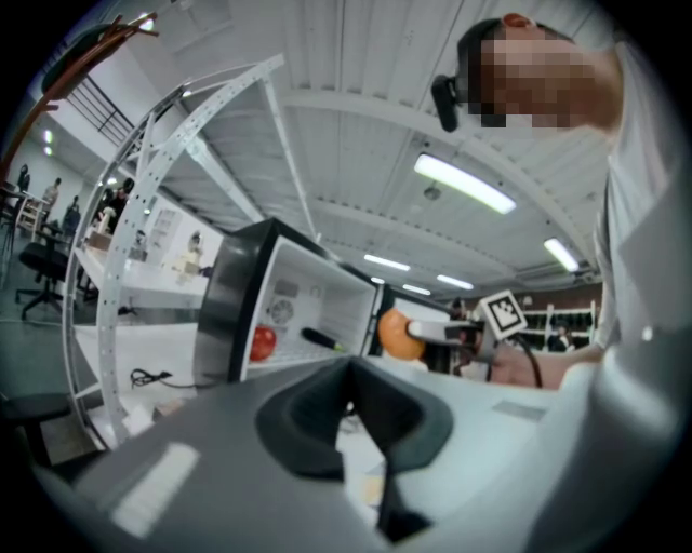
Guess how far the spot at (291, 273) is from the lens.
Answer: 50.5 cm
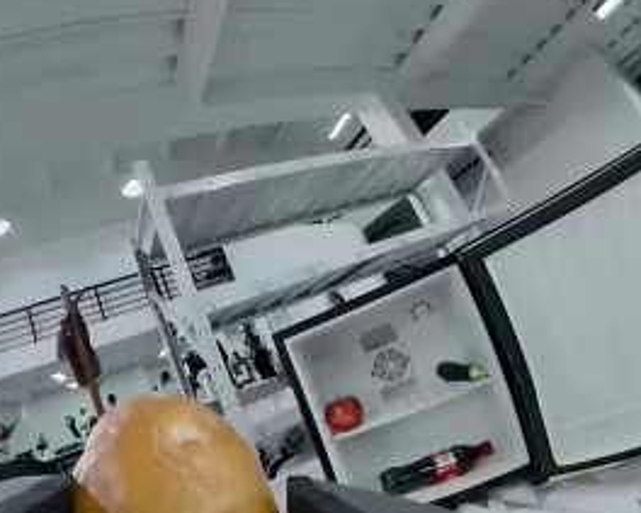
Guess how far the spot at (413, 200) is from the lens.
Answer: 270.7 cm
